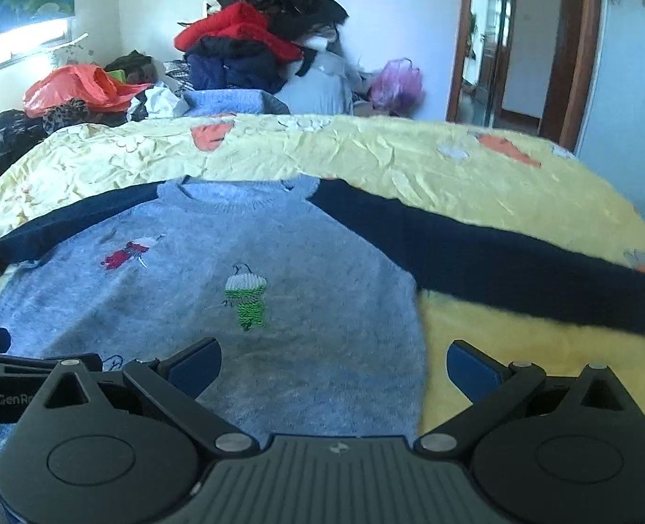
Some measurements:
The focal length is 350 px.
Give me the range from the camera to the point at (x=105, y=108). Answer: Somewhere near 83.7 centimeters.
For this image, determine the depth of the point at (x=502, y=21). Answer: 287.8 centimeters, roughly.
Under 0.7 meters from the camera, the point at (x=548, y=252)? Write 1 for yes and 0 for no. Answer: 1
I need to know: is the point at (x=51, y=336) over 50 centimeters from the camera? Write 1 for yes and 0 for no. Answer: 0
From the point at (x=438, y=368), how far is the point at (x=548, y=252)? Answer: Estimated: 21.0 centimeters.
